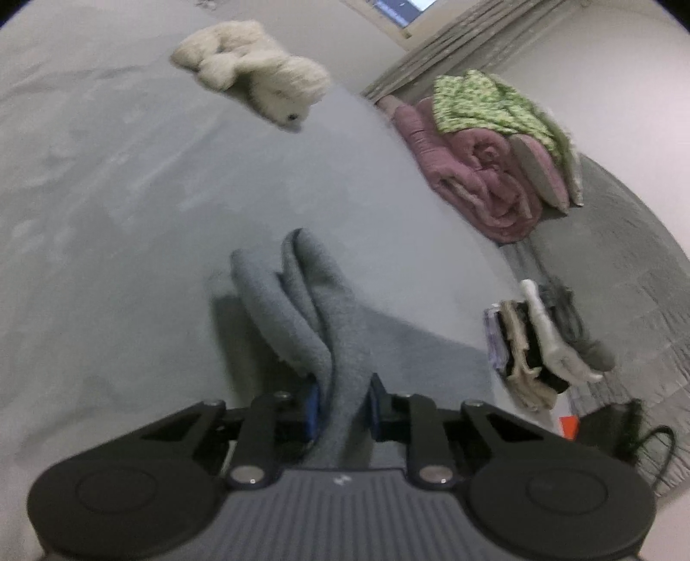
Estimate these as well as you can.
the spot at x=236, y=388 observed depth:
0.18 meters
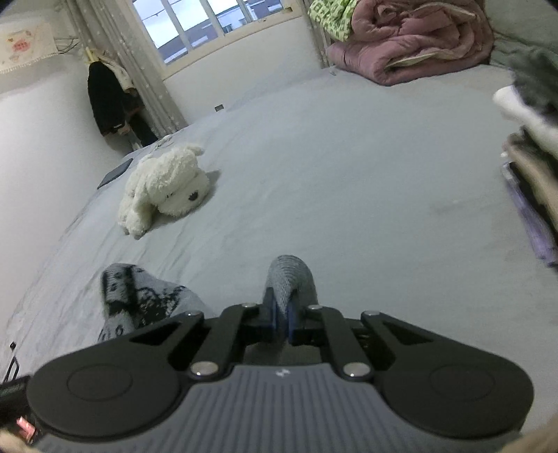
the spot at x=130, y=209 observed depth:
0.51 meters
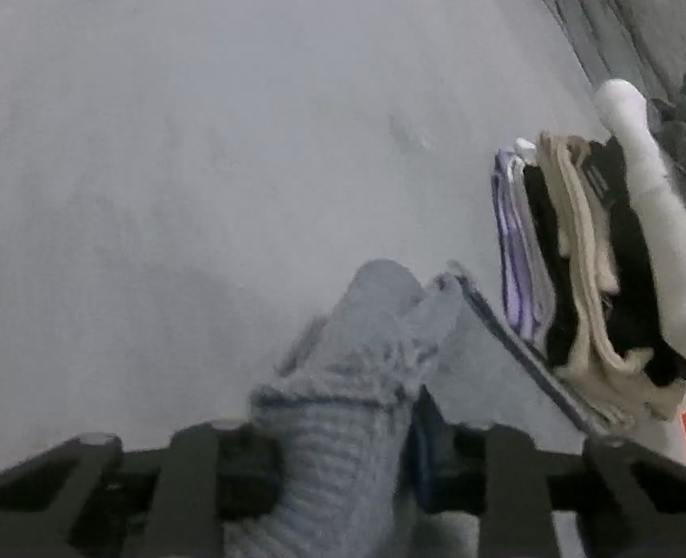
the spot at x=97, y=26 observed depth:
0.19 meters
